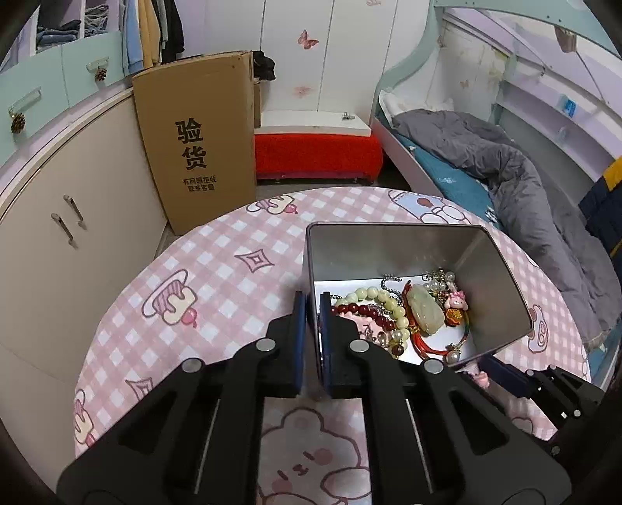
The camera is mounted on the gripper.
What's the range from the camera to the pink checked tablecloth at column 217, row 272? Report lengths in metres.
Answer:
Roughly 0.189 m.
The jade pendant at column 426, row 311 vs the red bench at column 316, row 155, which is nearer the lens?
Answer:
The jade pendant sits closer.
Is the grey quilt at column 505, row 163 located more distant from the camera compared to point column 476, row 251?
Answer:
yes
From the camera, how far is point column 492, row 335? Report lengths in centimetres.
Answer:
Depth: 13.7 cm.
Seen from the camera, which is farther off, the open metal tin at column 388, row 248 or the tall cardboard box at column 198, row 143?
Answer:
Farther: the tall cardboard box
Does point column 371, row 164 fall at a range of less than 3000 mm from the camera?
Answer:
yes
